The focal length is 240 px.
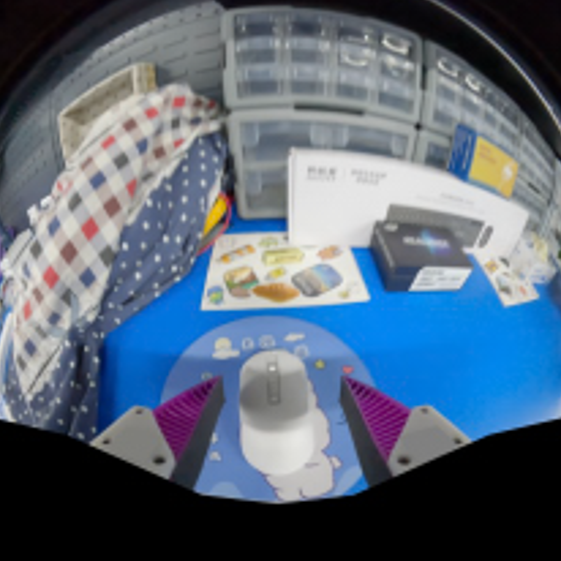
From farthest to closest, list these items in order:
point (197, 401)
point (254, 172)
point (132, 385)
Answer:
point (254, 172) > point (132, 385) > point (197, 401)

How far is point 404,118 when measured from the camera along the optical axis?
0.252 metres

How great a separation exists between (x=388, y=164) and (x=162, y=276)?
0.324m

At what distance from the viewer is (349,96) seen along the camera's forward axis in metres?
0.244

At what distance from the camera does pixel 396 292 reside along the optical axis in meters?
0.293

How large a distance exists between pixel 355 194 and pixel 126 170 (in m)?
0.289

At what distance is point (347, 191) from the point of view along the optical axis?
0.288 meters

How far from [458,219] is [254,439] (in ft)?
1.353

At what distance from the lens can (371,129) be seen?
274 millimetres

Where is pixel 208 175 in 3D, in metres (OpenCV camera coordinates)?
(-0.097, -0.142, 0.290)

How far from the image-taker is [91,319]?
8.34 inches

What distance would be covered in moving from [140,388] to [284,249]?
27.1cm

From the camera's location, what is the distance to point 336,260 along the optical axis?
336 mm

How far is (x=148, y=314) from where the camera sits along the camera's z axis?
275mm

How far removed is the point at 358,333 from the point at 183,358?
7.67 inches

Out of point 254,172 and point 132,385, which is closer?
point 132,385

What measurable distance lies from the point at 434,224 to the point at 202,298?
36.0cm

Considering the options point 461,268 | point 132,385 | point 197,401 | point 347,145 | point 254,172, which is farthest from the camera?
point 254,172

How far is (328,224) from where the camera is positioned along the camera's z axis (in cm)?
32.6

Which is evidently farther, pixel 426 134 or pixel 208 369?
pixel 426 134

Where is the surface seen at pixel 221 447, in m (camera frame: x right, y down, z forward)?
(-0.052, 0.150, 0.170)

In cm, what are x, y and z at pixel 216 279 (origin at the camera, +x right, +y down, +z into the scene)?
(-8.6, -0.2, 31.4)

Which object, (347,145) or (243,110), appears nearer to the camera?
(243,110)
